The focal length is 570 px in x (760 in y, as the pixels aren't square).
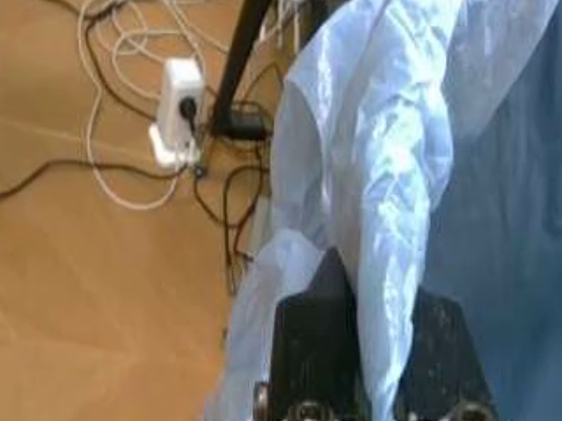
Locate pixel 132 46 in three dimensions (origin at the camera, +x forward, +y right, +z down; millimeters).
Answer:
(1442, -357, -296)

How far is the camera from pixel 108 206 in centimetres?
114.3

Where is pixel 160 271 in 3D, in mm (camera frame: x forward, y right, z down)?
(1093, -225, 88)

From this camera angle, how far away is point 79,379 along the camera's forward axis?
36.39 inches

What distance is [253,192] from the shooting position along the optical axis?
1.29 meters

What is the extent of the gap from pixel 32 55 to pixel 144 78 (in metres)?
0.24

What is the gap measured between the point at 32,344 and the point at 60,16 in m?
0.71

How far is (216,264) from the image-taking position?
3.749ft

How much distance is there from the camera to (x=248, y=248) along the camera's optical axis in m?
1.19

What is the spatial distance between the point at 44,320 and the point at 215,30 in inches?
32.59

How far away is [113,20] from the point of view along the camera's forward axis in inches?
58.07

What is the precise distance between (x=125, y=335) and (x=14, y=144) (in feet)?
1.31

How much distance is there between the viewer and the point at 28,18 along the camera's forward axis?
138.4 cm

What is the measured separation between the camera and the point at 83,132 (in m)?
1.23

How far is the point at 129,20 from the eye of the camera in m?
1.50

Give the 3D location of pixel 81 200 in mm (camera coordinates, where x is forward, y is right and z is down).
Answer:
(1131, -383, -12)
